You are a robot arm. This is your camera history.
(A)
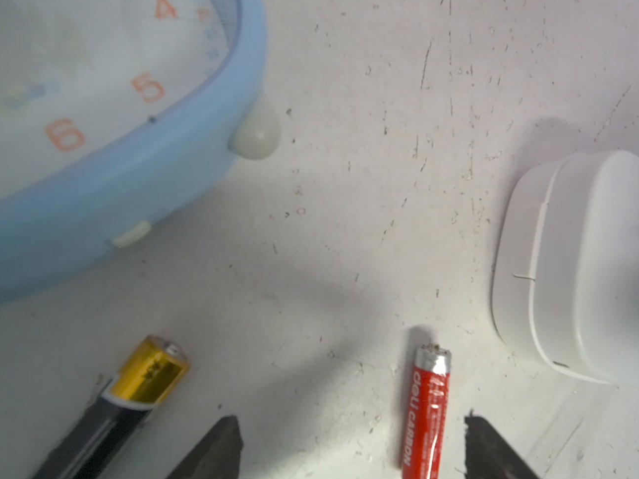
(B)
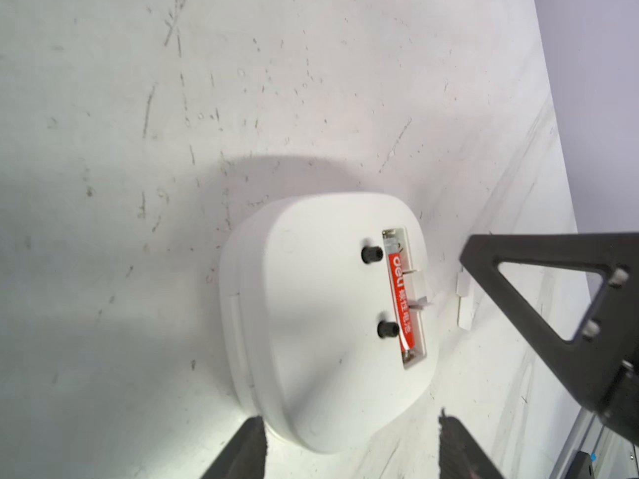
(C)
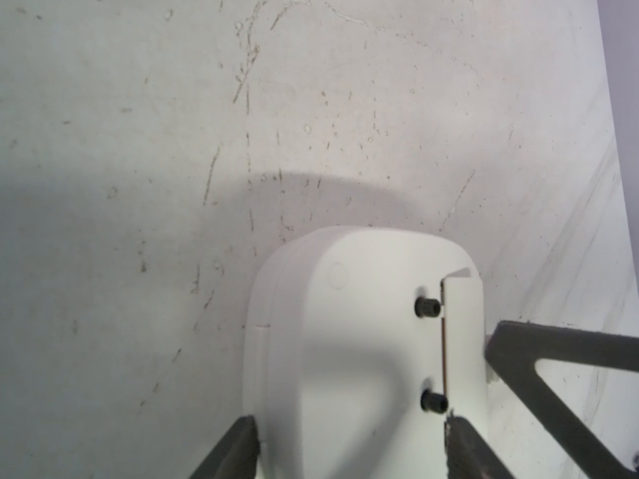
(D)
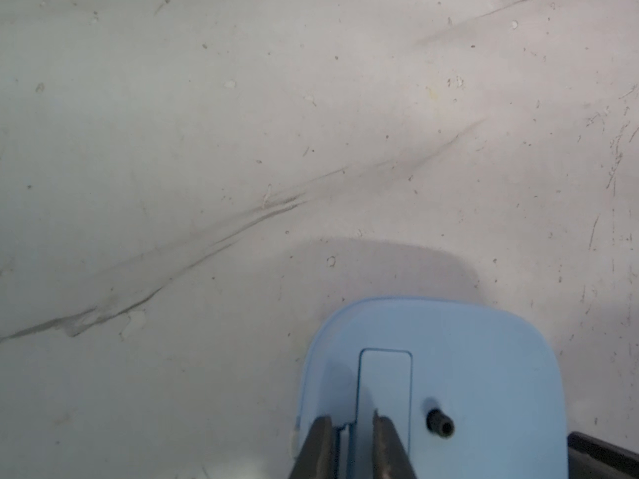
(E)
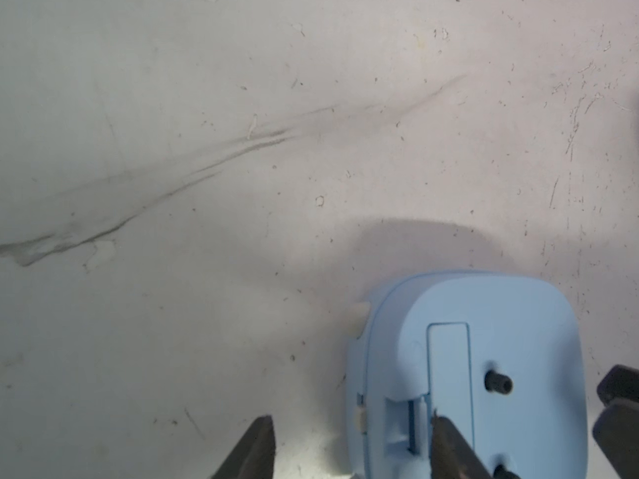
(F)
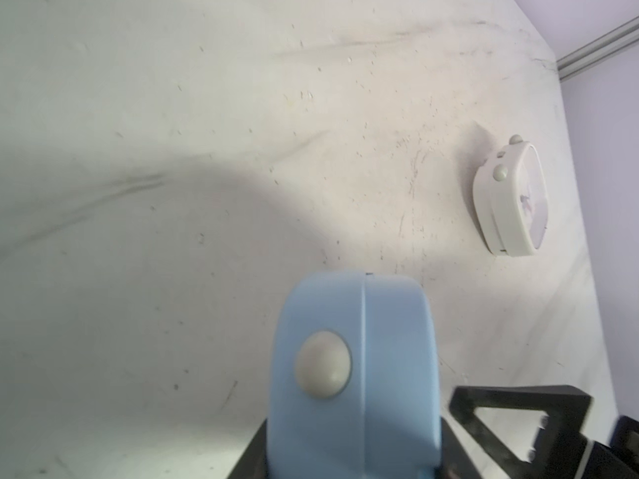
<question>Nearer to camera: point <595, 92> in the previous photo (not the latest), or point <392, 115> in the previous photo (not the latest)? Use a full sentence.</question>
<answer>Checking point <595, 92> in the previous photo (not the latest) against point <392, 115> in the previous photo (not the latest), the one with less depth is point <392, 115> in the previous photo (not the latest).</answer>
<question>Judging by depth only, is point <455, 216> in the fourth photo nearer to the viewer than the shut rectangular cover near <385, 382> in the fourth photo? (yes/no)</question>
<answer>no</answer>
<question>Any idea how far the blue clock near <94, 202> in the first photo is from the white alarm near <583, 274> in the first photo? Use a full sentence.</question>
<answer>A string stretched from the blue clock near <94, 202> in the first photo to the white alarm near <583, 274> in the first photo would measure 142mm.</answer>
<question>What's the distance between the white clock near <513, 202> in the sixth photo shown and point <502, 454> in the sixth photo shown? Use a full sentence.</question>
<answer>distance from the white clock near <513, 202> in the sixth photo shown to point <502, 454> in the sixth photo shown is roughly 181mm</answer>
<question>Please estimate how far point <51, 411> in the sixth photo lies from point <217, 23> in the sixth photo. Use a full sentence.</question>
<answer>The 3D distance between point <51, 411> in the sixth photo and point <217, 23> in the sixth photo comes to 176mm.</answer>
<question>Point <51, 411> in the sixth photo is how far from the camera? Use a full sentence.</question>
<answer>Seen from the camera, point <51, 411> in the sixth photo lies at a depth of 120mm.</answer>
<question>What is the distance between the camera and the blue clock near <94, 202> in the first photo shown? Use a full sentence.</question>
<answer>The blue clock near <94, 202> in the first photo shown lies at roughly 57mm from the camera.</answer>
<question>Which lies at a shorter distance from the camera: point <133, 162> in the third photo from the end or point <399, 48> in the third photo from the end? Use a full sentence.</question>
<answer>Depth-wise, of point <133, 162> in the third photo from the end and point <399, 48> in the third photo from the end, the nearer is point <133, 162> in the third photo from the end.</answer>
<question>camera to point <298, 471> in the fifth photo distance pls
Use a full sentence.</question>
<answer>The depth of point <298, 471> in the fifth photo is 125mm.</answer>
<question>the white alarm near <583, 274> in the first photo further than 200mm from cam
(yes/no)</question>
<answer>no</answer>
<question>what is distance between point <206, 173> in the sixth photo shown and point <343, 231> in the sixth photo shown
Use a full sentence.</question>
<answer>A string stretched from point <206, 173> in the sixth photo shown to point <343, 231> in the sixth photo shown would measure 84mm.</answer>
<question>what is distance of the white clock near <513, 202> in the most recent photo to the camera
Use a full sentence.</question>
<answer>Looking through the camera, the white clock near <513, 202> in the most recent photo is about 269mm away.</answer>
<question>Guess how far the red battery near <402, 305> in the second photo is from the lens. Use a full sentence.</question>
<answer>The camera is separated from the red battery near <402, 305> in the second photo by 145mm.</answer>
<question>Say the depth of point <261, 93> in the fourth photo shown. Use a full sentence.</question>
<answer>The depth of point <261, 93> in the fourth photo shown is 151mm.</answer>
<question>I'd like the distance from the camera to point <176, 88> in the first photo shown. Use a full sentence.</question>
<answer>The estimated depth of point <176, 88> in the first photo shown from the camera is 70mm.</answer>
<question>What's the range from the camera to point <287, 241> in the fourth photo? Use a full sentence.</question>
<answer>The scene depth at point <287, 241> in the fourth photo is 141mm.</answer>
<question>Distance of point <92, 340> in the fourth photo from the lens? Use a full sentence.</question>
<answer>Looking through the camera, point <92, 340> in the fourth photo is about 127mm away.</answer>
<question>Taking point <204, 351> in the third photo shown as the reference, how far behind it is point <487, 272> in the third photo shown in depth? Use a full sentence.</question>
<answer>Along the optical axis, point <487, 272> in the third photo shown is offset behind point <204, 351> in the third photo shown by 89mm.</answer>
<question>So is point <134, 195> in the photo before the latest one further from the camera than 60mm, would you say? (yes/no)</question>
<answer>yes</answer>
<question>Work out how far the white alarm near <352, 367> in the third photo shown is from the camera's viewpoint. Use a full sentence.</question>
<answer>The camera sees the white alarm near <352, 367> in the third photo shown at a depth of 95mm.</answer>
